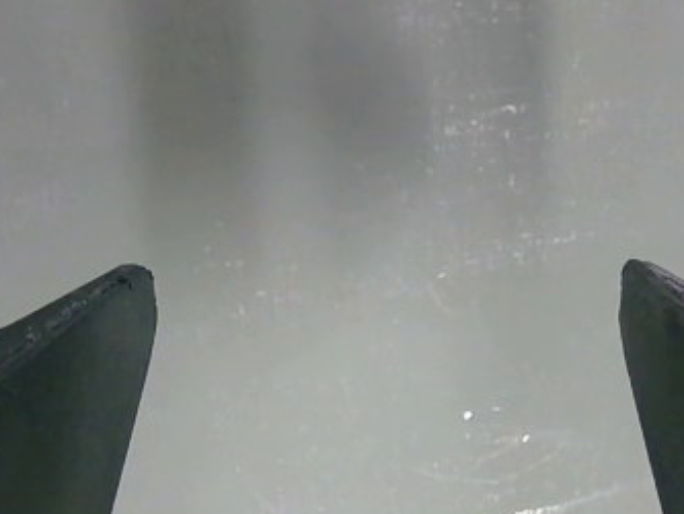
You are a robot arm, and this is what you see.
what's the real distance the point at (461, 54) to the point at (526, 375)
93mm or so.
Find the depth of the point at (3, 40).
The camera is 159mm from the point at (3, 40).
Which of the two, the point at (526, 375) or the point at (461, 54), is further from the camera?
The point at (526, 375), I'd say.
how far between the point at (648, 416) and the point at (411, 214)
Approximately 79mm.
Which has the larger distance to the camera, the point at (150, 233) or the point at (648, 416)?
The point at (150, 233) is the more distant one.
how far is it the point at (3, 40) to the point at (150, 233)
roughly 51mm
What's the range from the camera to the point at (565, 114)?
Approximately 191mm.
